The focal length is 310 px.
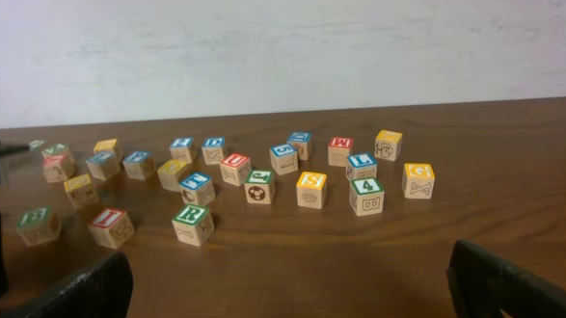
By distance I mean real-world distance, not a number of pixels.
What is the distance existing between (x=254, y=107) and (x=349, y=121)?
0.19m

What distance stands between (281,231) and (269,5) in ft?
1.26

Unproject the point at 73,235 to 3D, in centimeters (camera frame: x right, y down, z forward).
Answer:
(-24.4, 8.9, 36.1)

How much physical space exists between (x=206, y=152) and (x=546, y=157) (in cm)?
46.7

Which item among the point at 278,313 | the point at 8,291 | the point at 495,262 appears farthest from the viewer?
the point at 8,291

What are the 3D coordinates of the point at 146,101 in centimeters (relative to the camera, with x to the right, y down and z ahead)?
(-27.5, -11.5, 62.8)

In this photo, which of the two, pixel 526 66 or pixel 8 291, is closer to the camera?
pixel 8 291

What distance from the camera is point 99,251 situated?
1.103 feet

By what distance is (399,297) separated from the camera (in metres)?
0.26

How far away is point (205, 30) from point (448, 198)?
46.7cm

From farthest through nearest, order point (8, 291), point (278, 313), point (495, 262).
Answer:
point (8, 291), point (278, 313), point (495, 262)

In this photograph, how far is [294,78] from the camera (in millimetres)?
586

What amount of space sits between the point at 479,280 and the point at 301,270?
0.23m

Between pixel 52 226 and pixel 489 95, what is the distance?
2.353ft

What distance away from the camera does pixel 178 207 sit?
390mm

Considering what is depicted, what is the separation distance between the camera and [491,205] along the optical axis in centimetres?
34.4

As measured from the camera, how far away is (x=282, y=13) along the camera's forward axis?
1.732 feet

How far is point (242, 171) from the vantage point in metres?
0.41

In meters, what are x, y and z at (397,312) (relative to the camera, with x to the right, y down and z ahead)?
(0.092, 0.124, 0.249)

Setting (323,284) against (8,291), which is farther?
(8,291)

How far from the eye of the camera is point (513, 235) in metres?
0.31

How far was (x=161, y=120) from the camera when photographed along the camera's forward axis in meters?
0.64
